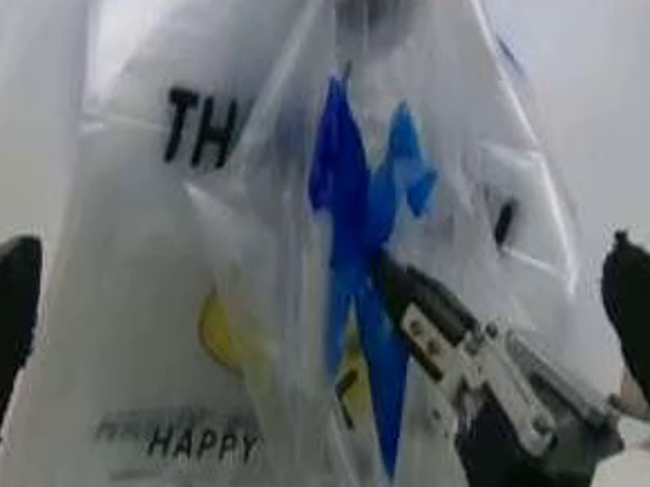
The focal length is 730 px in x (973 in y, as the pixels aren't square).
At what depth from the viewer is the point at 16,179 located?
1.308 feet

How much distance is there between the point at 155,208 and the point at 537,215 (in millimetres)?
218

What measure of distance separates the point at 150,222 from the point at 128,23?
79mm

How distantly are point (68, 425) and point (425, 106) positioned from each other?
245 mm

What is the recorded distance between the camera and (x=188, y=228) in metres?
0.390

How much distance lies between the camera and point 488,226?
1.433 ft

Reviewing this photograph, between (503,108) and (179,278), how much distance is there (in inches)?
7.73

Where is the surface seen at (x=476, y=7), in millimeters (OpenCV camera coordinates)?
(84, -99, 419)

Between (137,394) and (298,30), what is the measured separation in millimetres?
177

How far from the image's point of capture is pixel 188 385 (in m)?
0.425

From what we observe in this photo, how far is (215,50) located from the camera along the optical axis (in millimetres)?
363

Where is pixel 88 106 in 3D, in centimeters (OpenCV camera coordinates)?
(-10.7, -4.6, 32.0)

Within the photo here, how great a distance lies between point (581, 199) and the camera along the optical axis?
0.560 meters

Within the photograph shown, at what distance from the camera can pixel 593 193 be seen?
0.561 m

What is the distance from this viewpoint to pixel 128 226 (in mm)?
357

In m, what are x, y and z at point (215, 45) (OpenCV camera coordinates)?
(-0.055, -0.074, 0.361)

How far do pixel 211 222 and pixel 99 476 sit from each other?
0.126 m

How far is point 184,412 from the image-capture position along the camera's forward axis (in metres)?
0.427
